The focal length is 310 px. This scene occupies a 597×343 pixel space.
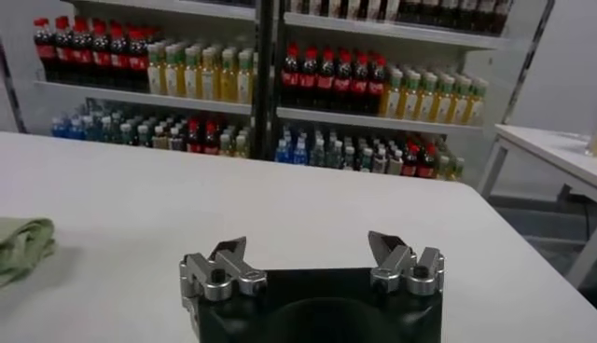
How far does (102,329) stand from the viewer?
27.2cm

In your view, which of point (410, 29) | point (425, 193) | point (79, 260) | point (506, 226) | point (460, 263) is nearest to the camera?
point (79, 260)

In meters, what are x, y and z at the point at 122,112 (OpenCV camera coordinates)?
(-0.853, -0.299, 1.460)

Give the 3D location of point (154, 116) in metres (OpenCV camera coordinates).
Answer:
(-0.712, -0.281, 1.485)

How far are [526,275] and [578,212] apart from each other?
2601mm

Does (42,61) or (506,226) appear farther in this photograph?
(42,61)

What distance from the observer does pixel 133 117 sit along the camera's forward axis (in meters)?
1.466

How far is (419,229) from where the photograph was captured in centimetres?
46.8

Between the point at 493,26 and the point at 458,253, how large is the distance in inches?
46.23

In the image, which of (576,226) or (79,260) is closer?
(79,260)

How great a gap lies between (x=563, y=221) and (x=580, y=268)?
1.828 m

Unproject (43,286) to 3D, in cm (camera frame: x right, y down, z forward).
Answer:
(-25.7, 11.1, 30.4)

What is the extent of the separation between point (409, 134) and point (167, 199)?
1.296 metres

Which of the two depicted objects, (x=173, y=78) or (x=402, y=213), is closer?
(x=402, y=213)

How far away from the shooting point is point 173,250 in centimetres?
37.2

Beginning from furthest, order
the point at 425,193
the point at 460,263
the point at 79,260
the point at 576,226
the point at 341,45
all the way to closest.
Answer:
the point at 576,226, the point at 341,45, the point at 425,193, the point at 460,263, the point at 79,260

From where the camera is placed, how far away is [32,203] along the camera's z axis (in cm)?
42.1

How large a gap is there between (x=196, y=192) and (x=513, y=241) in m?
0.495

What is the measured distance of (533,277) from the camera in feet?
1.306

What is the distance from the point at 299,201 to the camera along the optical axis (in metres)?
0.503

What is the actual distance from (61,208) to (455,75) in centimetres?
143.4

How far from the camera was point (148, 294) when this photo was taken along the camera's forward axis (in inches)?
12.26

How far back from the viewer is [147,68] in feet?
4.113
